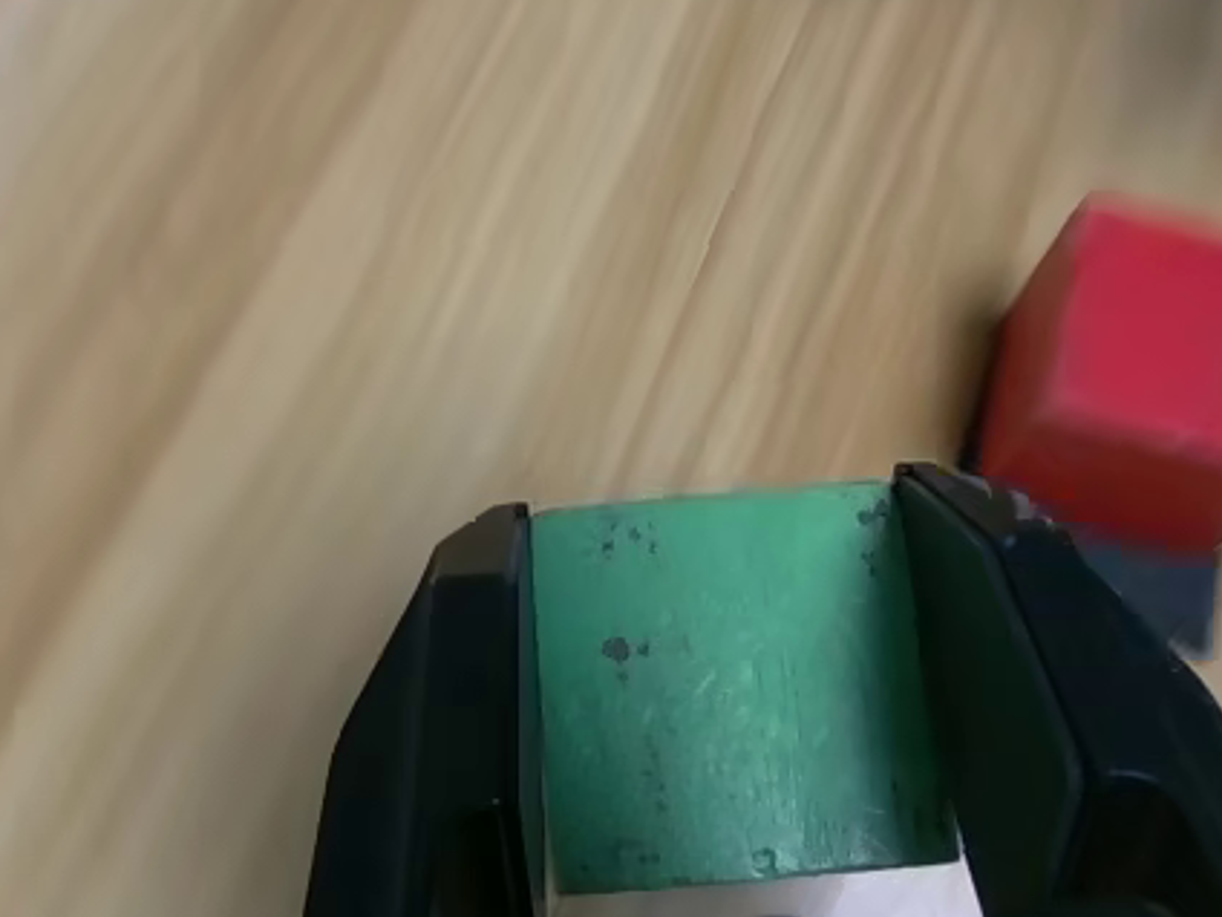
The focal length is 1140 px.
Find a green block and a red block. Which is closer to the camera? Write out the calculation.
Green block: pixel (724, 635), depth ≈ 11.5 cm
Red block: pixel (1160, 361), depth ≈ 17.4 cm
Depths: 11.5 < 17.4
Closer to the camera: green block
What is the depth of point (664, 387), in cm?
21.7
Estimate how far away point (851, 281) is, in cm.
22.6
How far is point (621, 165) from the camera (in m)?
0.238
